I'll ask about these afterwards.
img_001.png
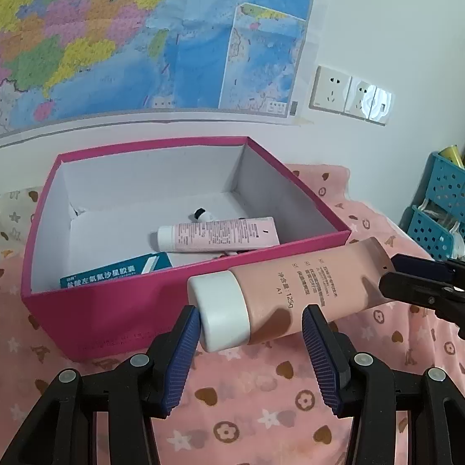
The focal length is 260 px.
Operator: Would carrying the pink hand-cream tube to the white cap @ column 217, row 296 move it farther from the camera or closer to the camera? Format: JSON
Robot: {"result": "closer"}
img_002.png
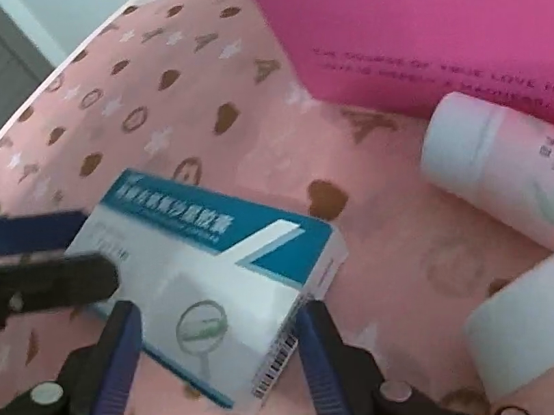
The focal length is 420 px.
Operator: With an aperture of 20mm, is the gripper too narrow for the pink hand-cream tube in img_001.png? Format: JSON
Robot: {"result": true}
